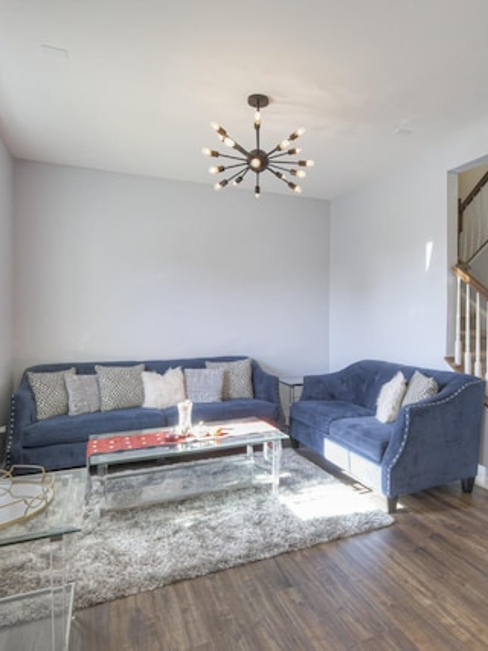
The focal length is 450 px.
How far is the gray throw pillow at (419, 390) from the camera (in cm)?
349.2
